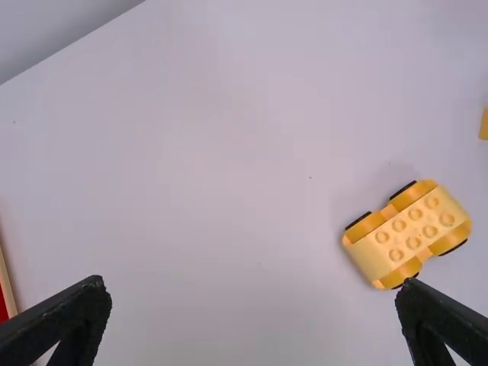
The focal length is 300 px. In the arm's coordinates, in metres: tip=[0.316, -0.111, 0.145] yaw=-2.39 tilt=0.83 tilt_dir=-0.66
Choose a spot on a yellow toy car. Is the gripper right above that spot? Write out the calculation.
Yellow toy car: at (422, 224)
Spot straight below the gripper: (285, 295)
Offset right in the picture ≈ 0.108 m
Offset up in the picture ≈ 0.051 m
Picture right, in the arm's axes = (cos(yaw), sin(yaw)) = (cos(-2.39), sin(-2.39)) = (-0.731, -0.683)
Picture up, in the arm's axes = (-sin(yaw), cos(yaw)) = (0.683, -0.731)
Move = offset right * picture right + offset up * picture up = 0.108 * (-0.731, -0.683) + 0.051 * (0.683, -0.731) = (-0.044, -0.111) m
Target = tip + move = (0.316, -0.111) + (-0.044, -0.111) = (0.272, -0.222) m
Length of the move = sqrt((-0.044)^2 + (-0.111)^2) = 0.119 m
Lined up (within 0.02 m)? 0.119 >= 0.02, so no
